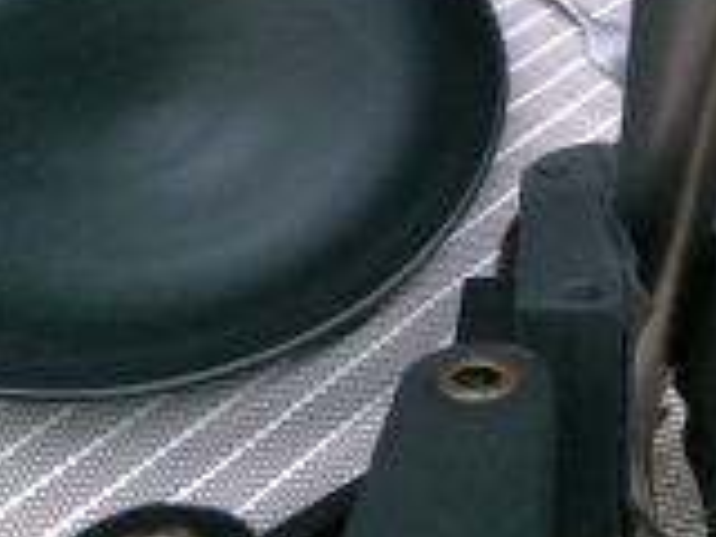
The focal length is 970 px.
Do you see a black plate anywhere?
Yep
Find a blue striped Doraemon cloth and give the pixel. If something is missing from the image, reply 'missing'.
missing
